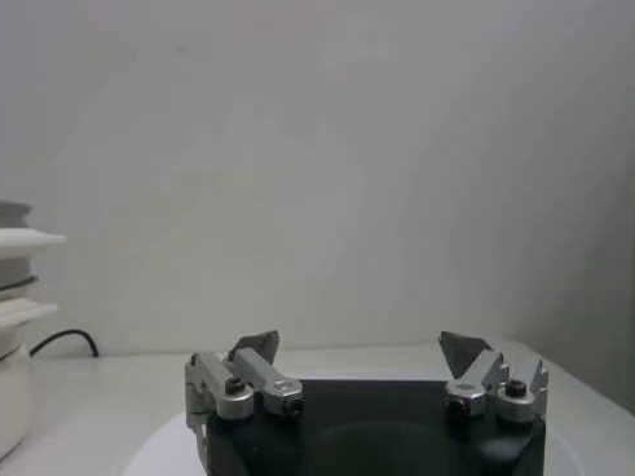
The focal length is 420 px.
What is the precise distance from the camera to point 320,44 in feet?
2.09

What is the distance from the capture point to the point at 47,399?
50.6cm

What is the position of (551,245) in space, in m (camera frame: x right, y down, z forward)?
(0.368, 0.011, 0.642)

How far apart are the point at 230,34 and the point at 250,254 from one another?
0.33 meters

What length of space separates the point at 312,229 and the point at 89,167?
0.35 meters

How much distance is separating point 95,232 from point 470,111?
0.60 m

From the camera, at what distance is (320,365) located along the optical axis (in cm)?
57.7

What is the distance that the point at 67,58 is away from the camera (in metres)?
0.65

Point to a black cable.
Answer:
(74, 331)

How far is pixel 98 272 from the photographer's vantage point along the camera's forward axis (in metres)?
0.66

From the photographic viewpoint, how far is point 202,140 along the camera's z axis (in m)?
0.65

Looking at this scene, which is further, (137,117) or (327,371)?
(137,117)

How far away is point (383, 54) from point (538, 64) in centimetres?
24.0

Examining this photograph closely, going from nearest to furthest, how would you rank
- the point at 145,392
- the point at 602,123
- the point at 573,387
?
the point at 573,387, the point at 145,392, the point at 602,123

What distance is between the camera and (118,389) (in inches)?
20.54

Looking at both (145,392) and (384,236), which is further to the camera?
(384,236)

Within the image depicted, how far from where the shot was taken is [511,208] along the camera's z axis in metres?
0.64

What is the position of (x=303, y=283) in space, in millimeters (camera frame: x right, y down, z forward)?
(-21, 71, 655)
